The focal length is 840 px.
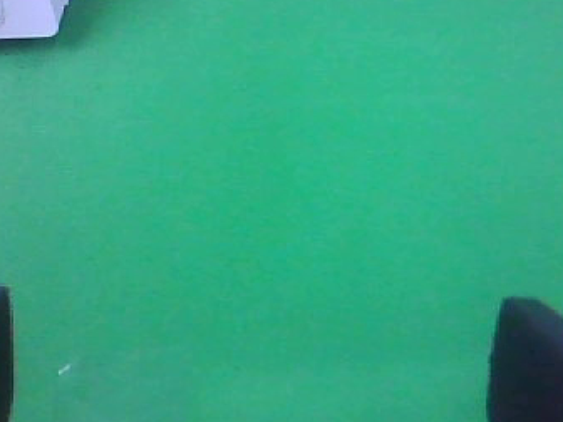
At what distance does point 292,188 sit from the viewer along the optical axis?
18.03 inches

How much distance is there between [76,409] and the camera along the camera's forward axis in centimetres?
38.7

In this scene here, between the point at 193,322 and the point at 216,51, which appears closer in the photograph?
the point at 193,322

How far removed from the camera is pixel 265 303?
417mm

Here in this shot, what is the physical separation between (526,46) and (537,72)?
2.4 cm

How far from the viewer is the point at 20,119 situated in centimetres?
49.0

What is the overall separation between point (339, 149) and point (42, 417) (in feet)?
0.68

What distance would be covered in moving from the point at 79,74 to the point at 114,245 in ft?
0.43

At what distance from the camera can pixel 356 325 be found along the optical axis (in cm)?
40.9

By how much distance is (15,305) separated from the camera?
418 mm

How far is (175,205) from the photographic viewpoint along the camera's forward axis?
1.484 feet

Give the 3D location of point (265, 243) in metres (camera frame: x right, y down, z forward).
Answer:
(-0.008, 0.017, 0.438)

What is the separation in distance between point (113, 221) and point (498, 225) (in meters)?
0.20

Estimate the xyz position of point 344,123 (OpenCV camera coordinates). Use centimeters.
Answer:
(3.7, -5.1, 48.6)

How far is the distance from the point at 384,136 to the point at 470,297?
109 millimetres

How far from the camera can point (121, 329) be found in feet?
1.34

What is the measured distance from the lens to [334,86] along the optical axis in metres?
0.50

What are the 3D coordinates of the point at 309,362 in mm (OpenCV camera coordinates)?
(13, 70, 399)

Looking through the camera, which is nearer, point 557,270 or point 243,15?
point 557,270

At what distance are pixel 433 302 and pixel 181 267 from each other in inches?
4.96
